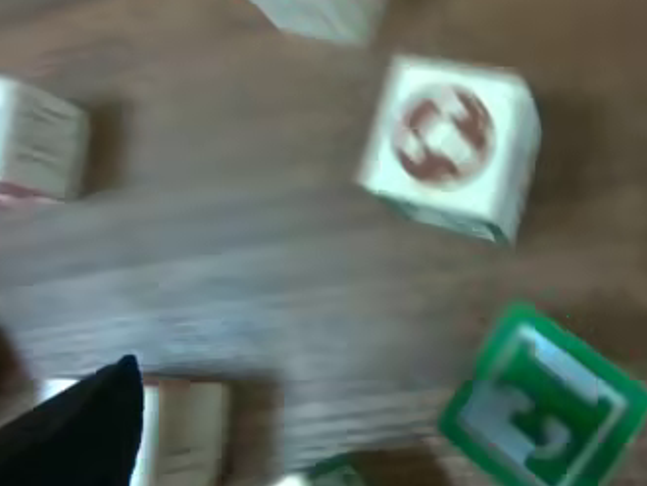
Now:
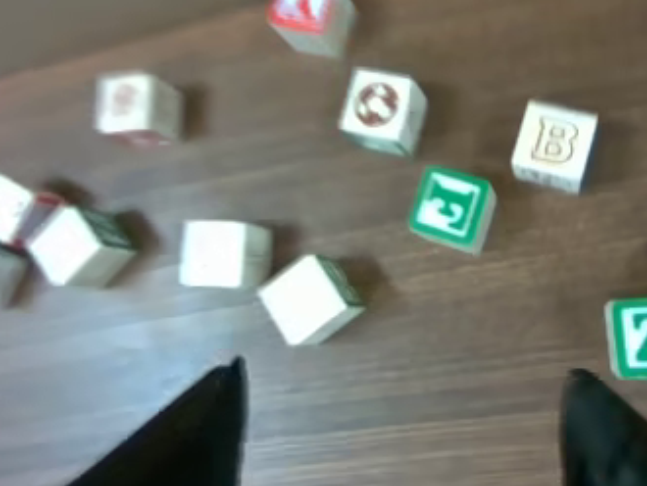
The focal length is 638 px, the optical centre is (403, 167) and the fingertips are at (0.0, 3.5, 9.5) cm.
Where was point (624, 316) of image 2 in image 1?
out of view
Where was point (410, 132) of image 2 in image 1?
[513, 195]
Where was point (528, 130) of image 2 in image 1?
out of view
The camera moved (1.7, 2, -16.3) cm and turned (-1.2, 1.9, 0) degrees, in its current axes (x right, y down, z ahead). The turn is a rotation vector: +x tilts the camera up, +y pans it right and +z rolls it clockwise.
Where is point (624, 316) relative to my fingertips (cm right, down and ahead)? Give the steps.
Match in image 1: out of view, so can't triangulate
Estimated depth ≈ 25.2 cm
Right of the camera = (x − centre x) × depth ÷ focal length = (624 − 403) × 25.2 ÷ 638 = 8.7 cm
Down from the camera = (y − centre y) × depth ÷ focal length = (316 − 167) × 25.2 ÷ 638 = 5.9 cm
From the fingertips = (right, down, depth) − fingertips = (8.7, 5.9, 25.2) − (0.0, 3.5, 9.5) = (8.7, 2.4, 15.7) cm
Between the fingers? no
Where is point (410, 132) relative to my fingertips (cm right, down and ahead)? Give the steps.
Match in image 1: (513, 195)
Lens distortion: small
Without the rotation = (513, 195) rotated by (1.2, -1.9, 0) degrees = (491, 182)
Disparity in x = 491 − 410 = 81 px
Pixels from centre = 491 − 403 = 88 px
Depth = (focal length × move right − pixels from centre × move ahead) ÷ disparity = (638 × 1.7 − 88 × (-16.3)) ÷ 81 = (1084.6 − (-1434.4)) ÷ 81 = 2519 ÷ 81 = 31.1 cm
Right of the camera = (x − centre x) × depth ÷ focal length = (410 − 403) × 31.1 ÷ 638 = 0.3 cm
Down from the camera = (y − centre y) × depth ÷ focal length = (132 − 167) × 31.1 ÷ 638 = -1.7 cm
From the fingertips = (right, down, depth) − fingertips = (0.3, -1.7, 31.1) − (0.0, 3.5, 9.5) = (0.3, -5.2, 21.6) cm
Between the fingers? no
